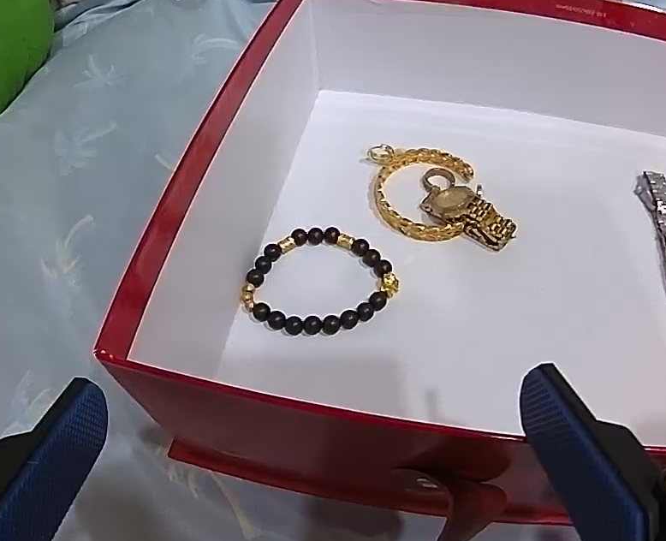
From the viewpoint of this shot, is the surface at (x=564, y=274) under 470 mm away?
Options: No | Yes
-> Yes
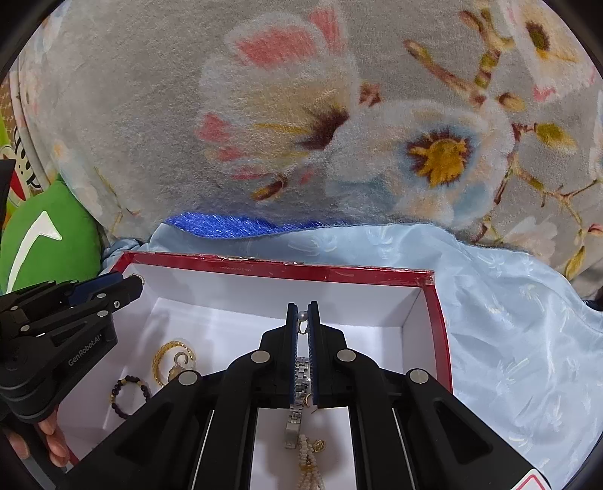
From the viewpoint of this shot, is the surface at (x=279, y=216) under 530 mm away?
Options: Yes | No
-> Yes
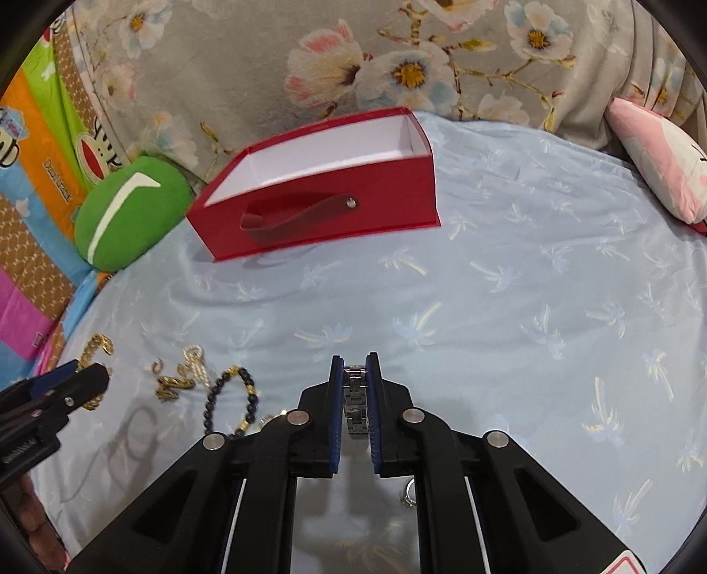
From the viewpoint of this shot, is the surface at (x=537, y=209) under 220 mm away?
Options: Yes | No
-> No
